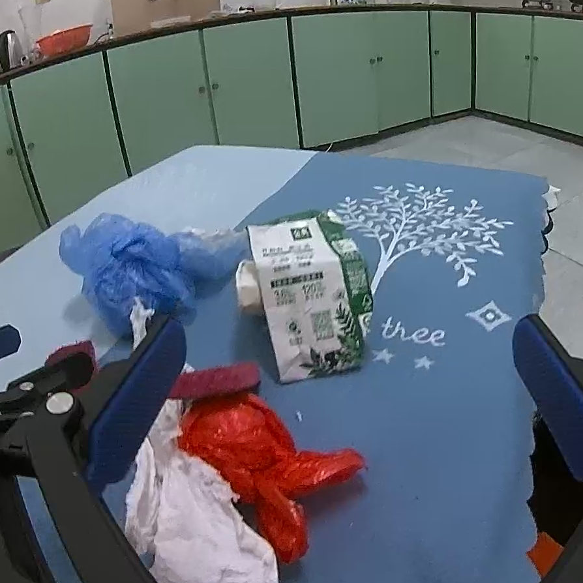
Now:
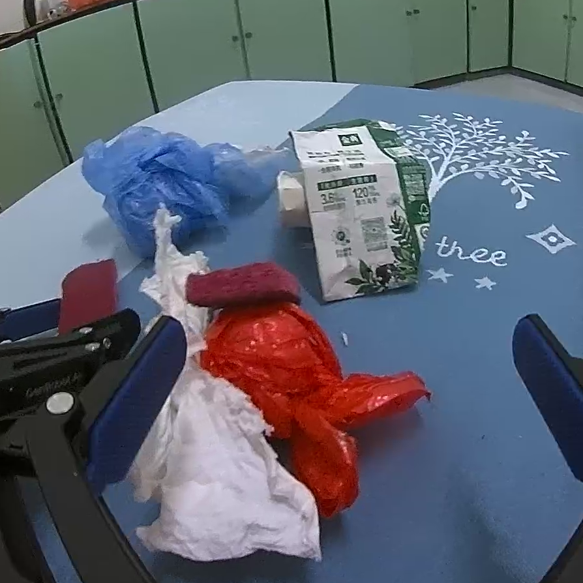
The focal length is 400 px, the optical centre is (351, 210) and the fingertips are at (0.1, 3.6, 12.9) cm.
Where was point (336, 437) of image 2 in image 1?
[288, 505]
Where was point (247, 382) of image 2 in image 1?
[216, 461]
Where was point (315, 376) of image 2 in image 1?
[273, 453]
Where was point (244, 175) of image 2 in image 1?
[207, 261]
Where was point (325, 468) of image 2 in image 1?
[282, 527]
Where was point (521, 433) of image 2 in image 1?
[452, 497]
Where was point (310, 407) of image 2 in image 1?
[268, 480]
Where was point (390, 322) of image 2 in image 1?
[339, 401]
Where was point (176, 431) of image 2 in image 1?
[162, 498]
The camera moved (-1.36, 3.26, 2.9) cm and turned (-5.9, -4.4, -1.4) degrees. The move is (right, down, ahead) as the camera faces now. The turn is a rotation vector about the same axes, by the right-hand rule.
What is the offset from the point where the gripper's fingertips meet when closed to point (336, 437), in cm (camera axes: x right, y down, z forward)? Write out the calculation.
Same point in image 1: (288, 505)
Lens distortion: too large to triangulate
Depth by eye ≈ 11.1 cm
Right of the camera ≈ -0.5 cm
Down from the camera ≈ 7.1 cm
Offset = (right, down, depth) − fingertips = (-0.5, 7.1, 11.1) − (0.1, 3.6, 12.9) = (-0.6, 3.5, -1.8) cm
Would the fingertips close on that exact spot? no
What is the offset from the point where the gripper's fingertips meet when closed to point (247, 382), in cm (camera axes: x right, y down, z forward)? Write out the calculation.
Same point in image 1: (216, 461)
Lens distortion: too large to triangulate
Depth by eye ≈ 13.1 cm
Right of the camera ≈ -3.7 cm
Down from the camera ≈ 6.2 cm
Offset = (right, down, depth) − fingertips = (-3.7, 6.2, 13.1) − (0.1, 3.6, 12.9) = (-3.8, 2.6, 0.2) cm
Would the fingertips close on that exact spot? no
